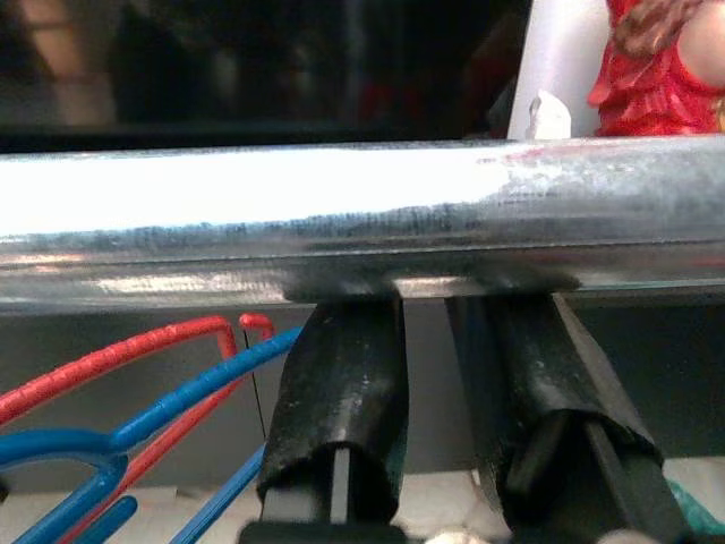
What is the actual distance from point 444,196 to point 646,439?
0.143 ft

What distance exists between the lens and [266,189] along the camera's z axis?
7.1 centimetres

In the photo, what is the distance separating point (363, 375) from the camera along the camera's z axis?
0.065 metres

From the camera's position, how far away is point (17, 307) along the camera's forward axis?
0.078m

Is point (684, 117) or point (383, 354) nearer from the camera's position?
point (383, 354)

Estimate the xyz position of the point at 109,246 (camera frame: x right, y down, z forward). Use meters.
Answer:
(-0.040, -0.003, 0.072)

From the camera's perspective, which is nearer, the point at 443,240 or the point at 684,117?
the point at 443,240

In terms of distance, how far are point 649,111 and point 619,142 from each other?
2.104 feet

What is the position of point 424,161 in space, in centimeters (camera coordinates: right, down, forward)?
(0.9, -1.7, 7.3)

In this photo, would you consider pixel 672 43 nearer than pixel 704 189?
No

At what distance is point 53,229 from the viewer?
0.071 m

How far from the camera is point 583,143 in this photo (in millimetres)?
77

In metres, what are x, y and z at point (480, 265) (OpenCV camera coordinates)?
(0.017, 0.000, 0.068)

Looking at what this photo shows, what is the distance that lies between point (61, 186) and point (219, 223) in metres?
0.027

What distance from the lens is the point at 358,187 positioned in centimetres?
7.0

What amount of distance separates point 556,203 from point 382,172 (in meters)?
0.026

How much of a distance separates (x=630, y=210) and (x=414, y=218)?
32 mm

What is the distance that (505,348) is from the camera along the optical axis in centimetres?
7.0

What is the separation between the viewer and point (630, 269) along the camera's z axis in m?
0.071

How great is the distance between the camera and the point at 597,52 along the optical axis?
0.726 metres

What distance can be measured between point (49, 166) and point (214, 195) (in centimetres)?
3.2
